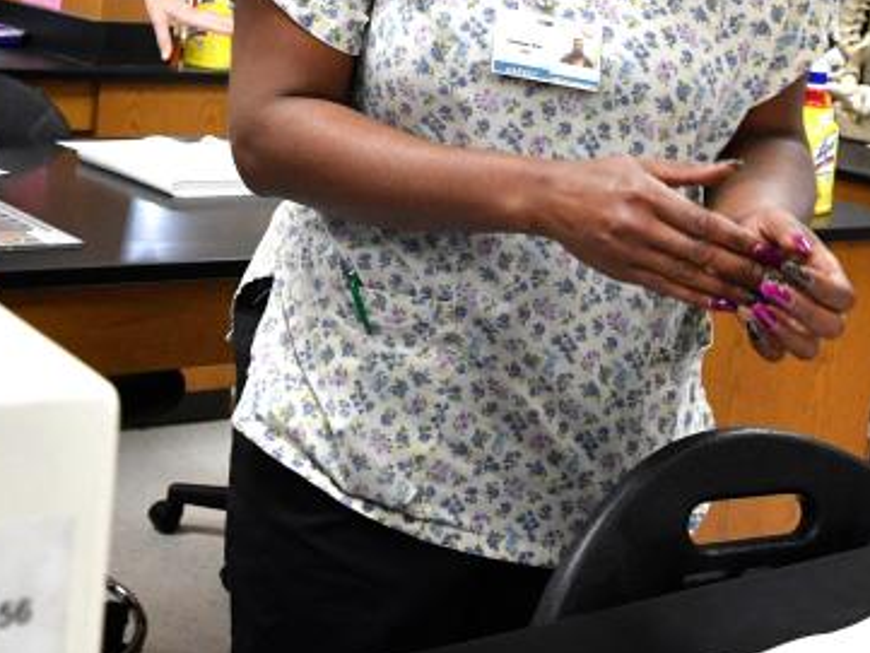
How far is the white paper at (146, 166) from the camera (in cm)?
255.9
